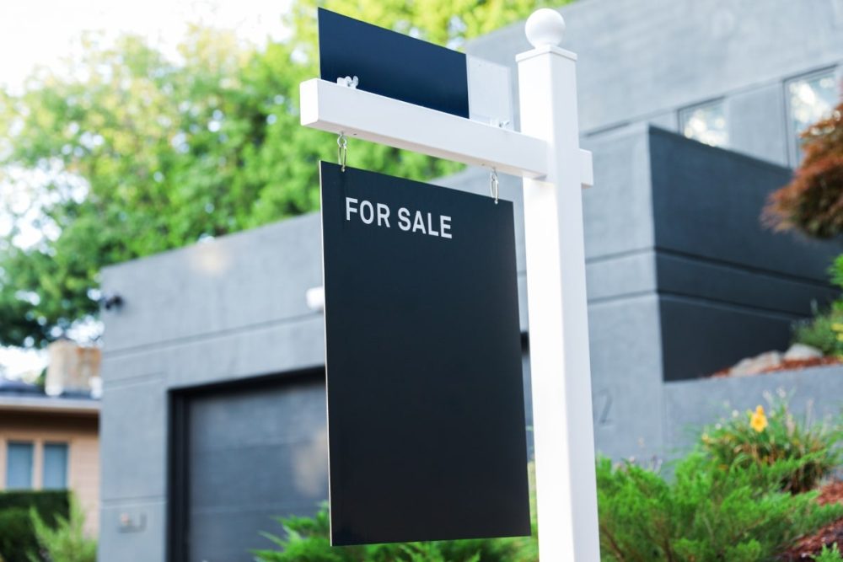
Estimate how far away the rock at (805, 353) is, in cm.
957.0
